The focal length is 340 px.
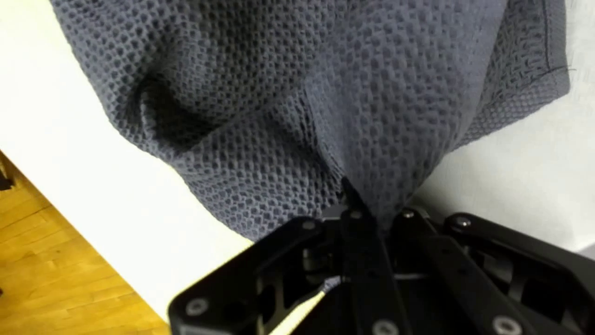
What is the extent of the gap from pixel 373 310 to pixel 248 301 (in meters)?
0.03

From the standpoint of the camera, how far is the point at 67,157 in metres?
0.27

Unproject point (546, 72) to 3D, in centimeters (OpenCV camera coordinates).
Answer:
(10.5, -3.9, 14.5)

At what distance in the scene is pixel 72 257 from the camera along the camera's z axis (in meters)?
1.58

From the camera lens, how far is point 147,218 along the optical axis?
0.909 feet

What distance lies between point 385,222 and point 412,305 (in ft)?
0.17

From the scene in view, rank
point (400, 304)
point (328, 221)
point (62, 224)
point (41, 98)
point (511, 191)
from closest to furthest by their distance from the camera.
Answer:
point (400, 304) → point (328, 221) → point (511, 191) → point (41, 98) → point (62, 224)

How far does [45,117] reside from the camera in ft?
0.83

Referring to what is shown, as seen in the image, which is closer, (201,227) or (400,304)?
(400,304)

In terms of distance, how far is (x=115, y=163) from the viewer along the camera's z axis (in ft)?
0.84

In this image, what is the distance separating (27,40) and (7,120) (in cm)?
7.7

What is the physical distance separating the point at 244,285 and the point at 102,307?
202.0cm

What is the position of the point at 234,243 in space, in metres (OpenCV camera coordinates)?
(-0.051, 0.063, 0.266)

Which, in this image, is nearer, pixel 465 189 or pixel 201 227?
pixel 465 189

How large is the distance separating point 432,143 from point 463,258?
0.159 ft

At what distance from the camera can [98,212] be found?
287 mm

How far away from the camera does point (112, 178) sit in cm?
26.6

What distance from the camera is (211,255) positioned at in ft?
0.91

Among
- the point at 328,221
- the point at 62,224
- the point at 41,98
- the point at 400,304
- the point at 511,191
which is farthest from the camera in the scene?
the point at 62,224

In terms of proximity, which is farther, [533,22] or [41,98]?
[41,98]

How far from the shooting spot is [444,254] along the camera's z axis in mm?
95

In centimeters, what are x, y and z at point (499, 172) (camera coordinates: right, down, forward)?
(11.1, 0.5, 18.8)

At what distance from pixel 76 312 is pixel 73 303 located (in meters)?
0.08
